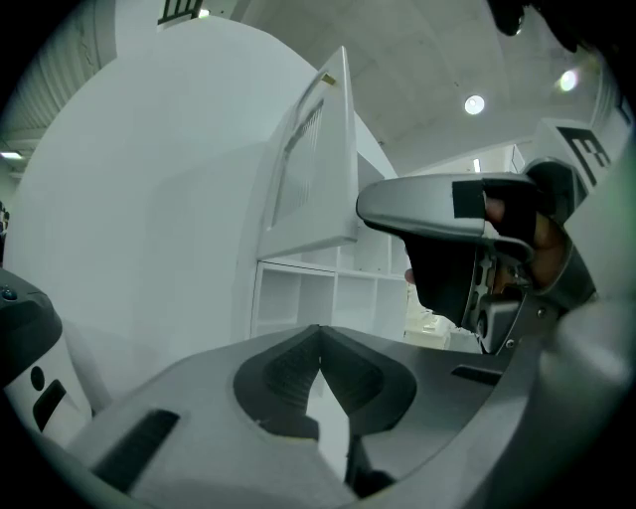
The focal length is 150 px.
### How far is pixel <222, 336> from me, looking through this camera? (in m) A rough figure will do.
0.46 m

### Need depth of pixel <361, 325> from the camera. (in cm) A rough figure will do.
95 cm

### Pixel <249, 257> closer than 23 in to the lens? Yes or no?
yes

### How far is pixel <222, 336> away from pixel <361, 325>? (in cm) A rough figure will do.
84 cm

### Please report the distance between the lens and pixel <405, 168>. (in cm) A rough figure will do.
386 cm

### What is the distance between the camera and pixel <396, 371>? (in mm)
52 mm

